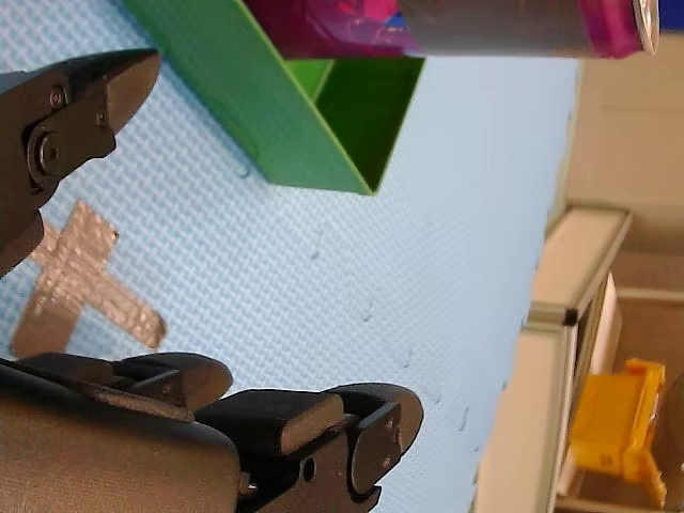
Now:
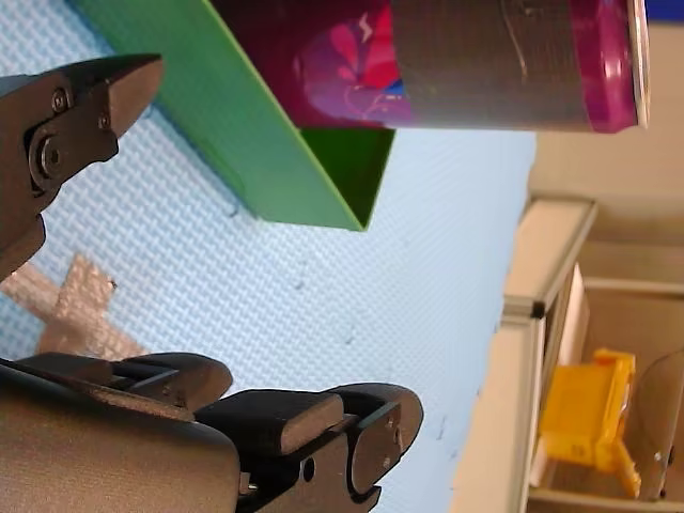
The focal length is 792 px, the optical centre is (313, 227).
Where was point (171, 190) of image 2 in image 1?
[180, 145]
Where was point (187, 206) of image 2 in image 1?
[196, 162]
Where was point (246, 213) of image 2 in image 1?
[258, 175]
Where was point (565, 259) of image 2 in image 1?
[599, 267]
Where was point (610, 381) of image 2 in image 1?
[640, 390]
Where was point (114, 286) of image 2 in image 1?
[117, 237]
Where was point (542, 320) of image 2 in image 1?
[574, 327]
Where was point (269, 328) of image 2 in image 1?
[281, 296]
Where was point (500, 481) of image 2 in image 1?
[528, 488]
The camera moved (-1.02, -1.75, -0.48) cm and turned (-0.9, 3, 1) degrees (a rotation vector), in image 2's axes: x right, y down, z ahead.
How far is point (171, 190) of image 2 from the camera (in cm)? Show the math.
In image 1: (180, 145)
Lens distortion: small
With the camera's turn undone = (180, 145) rotated by (0.9, -3, -1) degrees = (135, 134)
Parallax in y = 134 - 190 = -56 px
Pixels from centre = 134 - 227 = -93 px
Depth = (focal length * move down - pixels from centre * move ahead) / parallax = (792 * (-1.75) - (-93) * (-0.48)) / (-56) = (-1386 - 44.64) / (-56) = -1430.64 / (-56) = 25.5 cm
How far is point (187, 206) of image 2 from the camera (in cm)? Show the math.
In image 1: (196, 162)
Lens distortion: small
With the camera's turn undone = (196, 162) rotated by (0.9, -3, -1) degrees = (152, 151)
Parallax in y = 151 - 206 = -55 px
Pixels from centre = 151 - 227 = -76 px
Depth = (focal length * move down - pixels from centre * move ahead) / parallax = (792 * (-1.75) - (-76) * (-0.48)) / (-55) = (-1386 - 36.48) / (-55) = -1422.48 / (-55) = 25.9 cm
